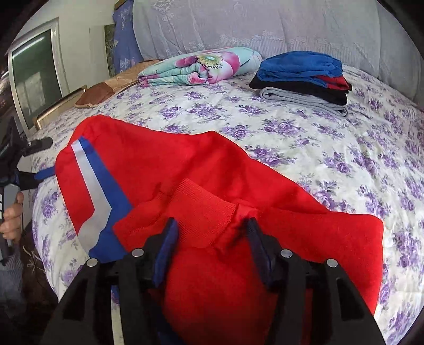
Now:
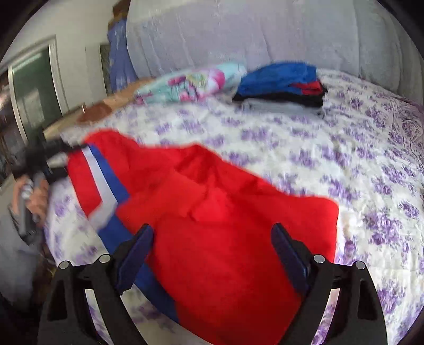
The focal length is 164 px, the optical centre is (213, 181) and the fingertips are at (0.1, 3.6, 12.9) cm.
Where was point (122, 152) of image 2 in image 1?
[120, 141]
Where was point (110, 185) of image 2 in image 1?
[105, 189]
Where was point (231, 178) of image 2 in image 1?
[264, 185]
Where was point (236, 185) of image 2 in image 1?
[270, 196]
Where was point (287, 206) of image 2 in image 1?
[336, 227]
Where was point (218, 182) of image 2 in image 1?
[248, 190]
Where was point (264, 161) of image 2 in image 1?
[297, 161]
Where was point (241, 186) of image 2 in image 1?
[277, 198]
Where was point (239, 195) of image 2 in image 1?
[276, 211]
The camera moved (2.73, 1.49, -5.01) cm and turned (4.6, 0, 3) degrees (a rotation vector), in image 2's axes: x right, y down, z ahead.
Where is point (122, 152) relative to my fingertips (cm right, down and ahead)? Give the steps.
Same point in image 1: (120, 141)
Lens distortion: too large to triangulate
Depth by eye: about 25.9 cm
Right of the camera: about -16.4 cm
Down from the camera: about -5.2 cm
From the fingertips = (right, down, depth) - fingertips = (-16.4, -5.2, 25.9) - (0.1, 3.6, 12.9) = (-16.5, -8.8, 13.0) cm
Between the fingers? no
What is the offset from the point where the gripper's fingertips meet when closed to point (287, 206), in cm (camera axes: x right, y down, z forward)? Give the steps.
Same point in image 1: (336, 227)
Lens distortion: too large to triangulate
Depth by eye: about 13.1 cm
Right of the camera: about 6.5 cm
Down from the camera: about 2.2 cm
From the fingertips = (right, down, depth) - fingertips = (6.5, 2.2, 13.1) - (0.1, 3.6, 12.9) = (6.4, -1.4, 0.2) cm
Between the fingers? no
